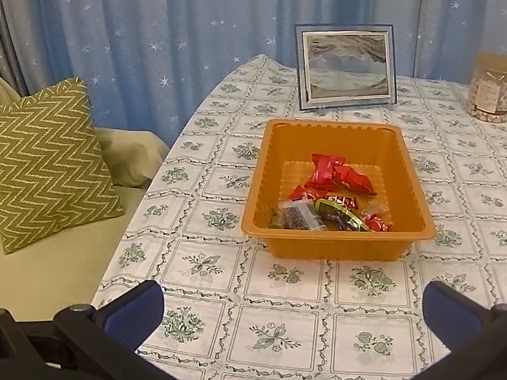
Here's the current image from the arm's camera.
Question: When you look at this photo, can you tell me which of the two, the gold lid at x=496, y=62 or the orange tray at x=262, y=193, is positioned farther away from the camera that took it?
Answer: gold lid

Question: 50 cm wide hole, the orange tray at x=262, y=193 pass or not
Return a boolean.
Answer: True

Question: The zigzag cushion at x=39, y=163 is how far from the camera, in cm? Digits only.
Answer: 86.9

